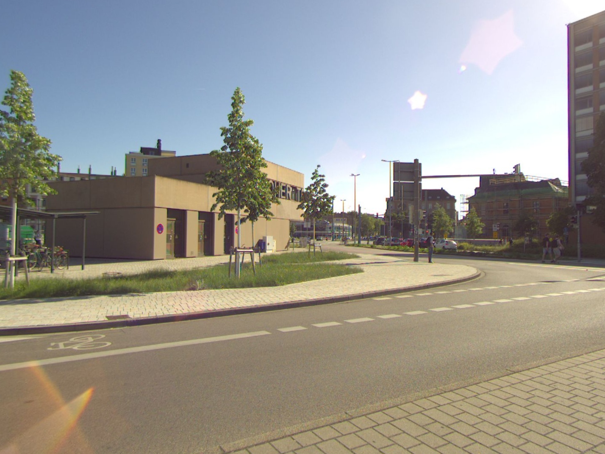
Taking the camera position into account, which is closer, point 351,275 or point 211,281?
point 211,281

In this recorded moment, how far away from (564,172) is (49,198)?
80.0m

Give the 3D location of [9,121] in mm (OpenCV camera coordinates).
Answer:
(-8024, -2773, 11058)

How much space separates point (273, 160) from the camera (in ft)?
121

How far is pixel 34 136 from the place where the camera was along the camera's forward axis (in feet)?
35.5

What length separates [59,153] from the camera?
1131cm

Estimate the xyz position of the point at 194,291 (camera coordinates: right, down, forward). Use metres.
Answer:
(-2.66, 1.53, 10.20)

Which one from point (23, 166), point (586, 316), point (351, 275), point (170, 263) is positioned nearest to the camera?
point (586, 316)

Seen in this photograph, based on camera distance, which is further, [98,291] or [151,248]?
[151,248]

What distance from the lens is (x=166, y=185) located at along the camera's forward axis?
78.4ft

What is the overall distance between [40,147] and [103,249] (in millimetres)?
14110

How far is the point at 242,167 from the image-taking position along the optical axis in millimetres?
13503

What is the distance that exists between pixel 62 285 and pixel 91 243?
15.2 meters

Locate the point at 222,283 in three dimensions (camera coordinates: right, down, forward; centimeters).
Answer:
(-228, 155, 1182)

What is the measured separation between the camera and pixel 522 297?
9689 mm

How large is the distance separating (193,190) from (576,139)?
7386 centimetres

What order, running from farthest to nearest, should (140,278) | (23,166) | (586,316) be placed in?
(140,278) > (23,166) > (586,316)

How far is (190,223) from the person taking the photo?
85.1 feet

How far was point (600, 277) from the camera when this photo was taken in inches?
567

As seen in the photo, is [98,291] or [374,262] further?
[374,262]

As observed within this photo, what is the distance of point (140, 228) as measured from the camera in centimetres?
2316

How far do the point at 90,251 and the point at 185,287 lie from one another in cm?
1626

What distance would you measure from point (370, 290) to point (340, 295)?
44.2 inches
